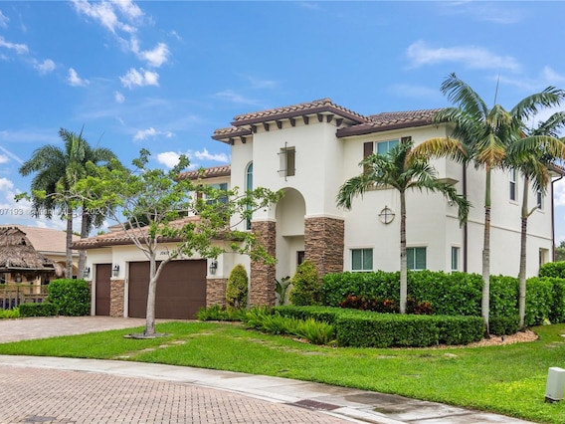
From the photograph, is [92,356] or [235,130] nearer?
[92,356]

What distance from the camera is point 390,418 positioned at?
34.0 feet

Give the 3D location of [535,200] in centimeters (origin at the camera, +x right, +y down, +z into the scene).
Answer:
(1170, -53, 3089)

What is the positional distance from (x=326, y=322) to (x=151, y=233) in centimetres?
611

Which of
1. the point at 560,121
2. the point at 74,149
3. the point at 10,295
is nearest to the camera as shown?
the point at 560,121

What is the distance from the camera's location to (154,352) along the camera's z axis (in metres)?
18.4

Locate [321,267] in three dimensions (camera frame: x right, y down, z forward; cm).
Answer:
(145, 204, 2480)

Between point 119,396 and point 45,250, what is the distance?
1388 inches

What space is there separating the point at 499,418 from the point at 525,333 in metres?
13.1

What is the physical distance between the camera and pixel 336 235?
25.6m

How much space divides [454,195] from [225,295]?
10256mm

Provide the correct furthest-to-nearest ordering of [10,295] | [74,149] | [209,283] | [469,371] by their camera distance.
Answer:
1. [74,149]
2. [10,295]
3. [209,283]
4. [469,371]

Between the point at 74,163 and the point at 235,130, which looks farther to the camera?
the point at 74,163

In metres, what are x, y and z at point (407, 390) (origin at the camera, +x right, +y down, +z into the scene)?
(2.28, 3.25, 12.23)

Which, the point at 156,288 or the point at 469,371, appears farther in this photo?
the point at 156,288

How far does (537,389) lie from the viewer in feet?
38.4

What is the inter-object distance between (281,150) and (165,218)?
651 cm

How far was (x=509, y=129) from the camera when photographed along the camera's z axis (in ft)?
67.1

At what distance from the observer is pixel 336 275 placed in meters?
24.1

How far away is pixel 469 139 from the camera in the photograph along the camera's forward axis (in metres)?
21.0

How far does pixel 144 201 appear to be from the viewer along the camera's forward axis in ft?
73.1

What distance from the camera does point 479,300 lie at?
70.2 feet

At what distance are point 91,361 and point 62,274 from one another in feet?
73.1
